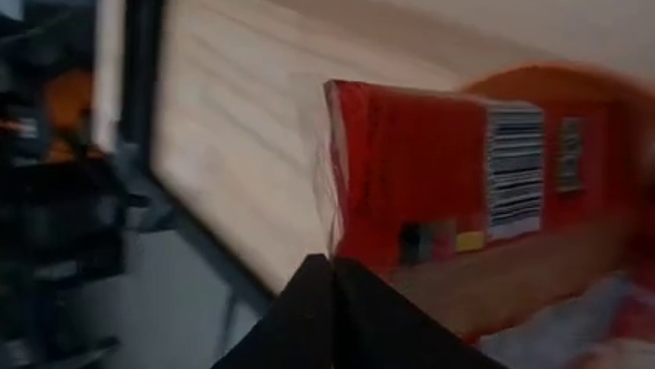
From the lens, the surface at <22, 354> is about 131.3 in away.
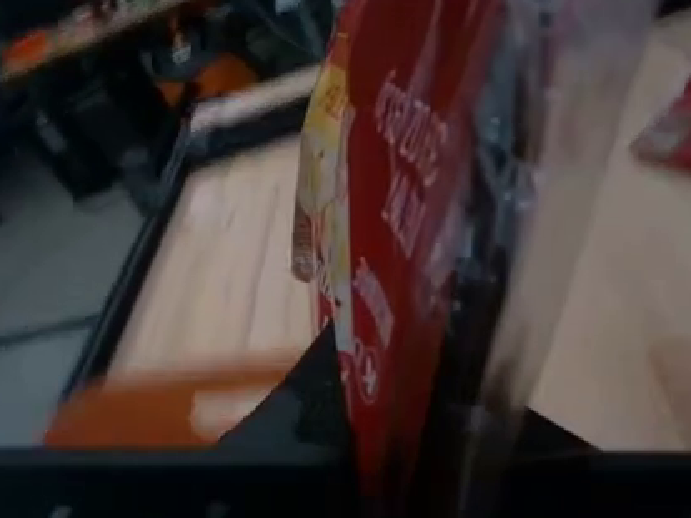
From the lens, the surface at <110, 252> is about 95.2 in away.
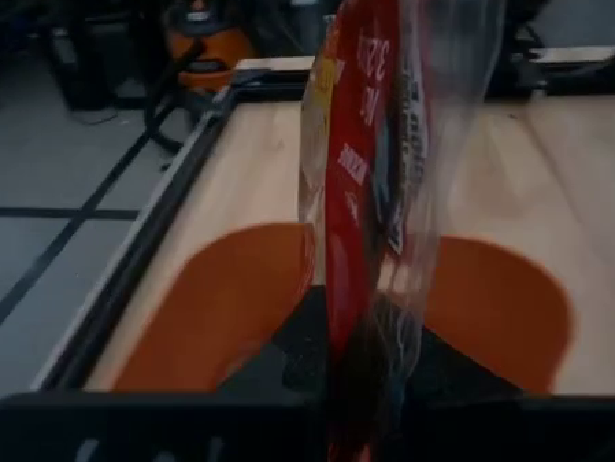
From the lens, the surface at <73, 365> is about 11.6 in away.
